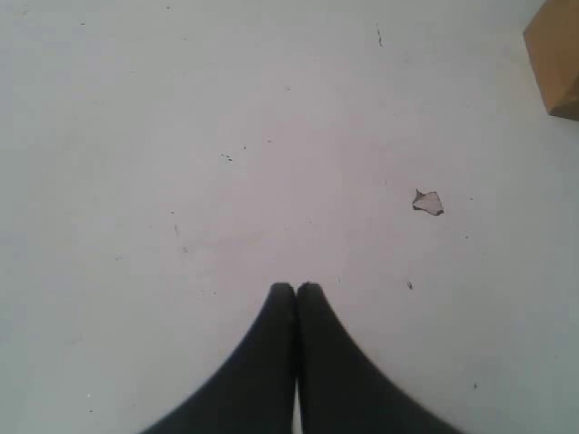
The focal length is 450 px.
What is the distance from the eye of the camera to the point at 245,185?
0.295 metres

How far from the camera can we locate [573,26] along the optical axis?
36.9 cm

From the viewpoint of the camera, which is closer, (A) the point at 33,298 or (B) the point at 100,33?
(A) the point at 33,298

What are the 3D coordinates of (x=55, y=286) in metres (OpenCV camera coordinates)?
(-0.123, 0.037, 0.240)

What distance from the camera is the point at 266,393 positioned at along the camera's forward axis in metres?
0.071

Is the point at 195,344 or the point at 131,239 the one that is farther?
the point at 131,239

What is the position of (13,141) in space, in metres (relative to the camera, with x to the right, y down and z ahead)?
(-0.184, -0.051, 0.301)

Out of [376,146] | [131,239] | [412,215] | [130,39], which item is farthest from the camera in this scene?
[130,39]

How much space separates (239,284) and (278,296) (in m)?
0.146

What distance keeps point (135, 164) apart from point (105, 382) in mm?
140

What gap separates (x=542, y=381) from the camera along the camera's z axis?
235 mm

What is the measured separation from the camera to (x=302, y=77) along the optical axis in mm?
376

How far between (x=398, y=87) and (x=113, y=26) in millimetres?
255

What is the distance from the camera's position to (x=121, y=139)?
1.020 ft

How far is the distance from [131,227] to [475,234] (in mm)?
212

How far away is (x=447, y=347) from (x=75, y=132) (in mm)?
272

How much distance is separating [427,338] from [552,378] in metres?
0.065

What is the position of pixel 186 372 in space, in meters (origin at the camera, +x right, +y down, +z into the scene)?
(-0.049, 0.074, 0.219)

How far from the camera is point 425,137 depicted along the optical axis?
344 millimetres

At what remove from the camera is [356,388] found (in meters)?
0.072

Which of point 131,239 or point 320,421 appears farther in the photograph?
point 131,239

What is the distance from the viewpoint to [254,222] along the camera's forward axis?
0.909ft

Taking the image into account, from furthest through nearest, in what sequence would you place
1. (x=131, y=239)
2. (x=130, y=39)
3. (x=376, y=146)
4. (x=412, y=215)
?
(x=130, y=39)
(x=376, y=146)
(x=412, y=215)
(x=131, y=239)
